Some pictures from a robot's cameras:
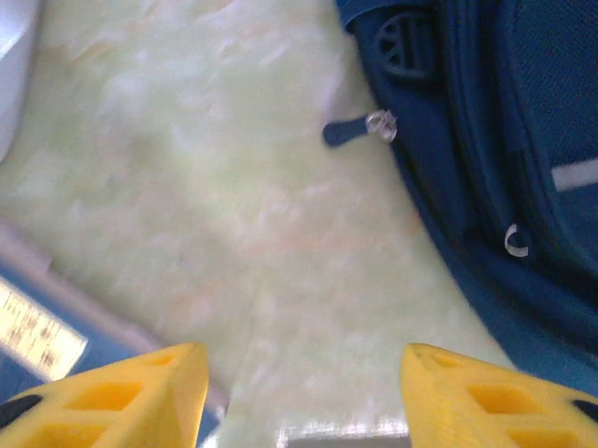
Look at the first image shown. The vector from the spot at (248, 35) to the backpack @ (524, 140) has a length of fifteen centimetres.
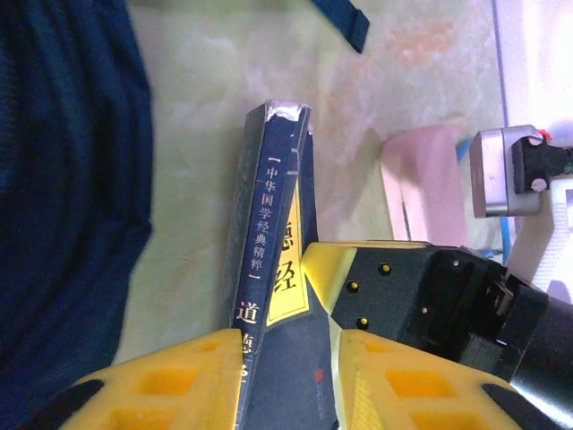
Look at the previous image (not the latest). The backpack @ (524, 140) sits fifteen centimetres from the camera.
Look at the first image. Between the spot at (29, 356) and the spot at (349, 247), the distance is eighteen centimetres.
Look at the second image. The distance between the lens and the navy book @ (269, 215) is eleven centimetres.
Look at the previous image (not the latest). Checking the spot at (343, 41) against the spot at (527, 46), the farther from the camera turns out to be the spot at (343, 41).
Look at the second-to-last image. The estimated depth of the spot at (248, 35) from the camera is twenty centimetres.
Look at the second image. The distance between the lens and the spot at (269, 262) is eleven centimetres.
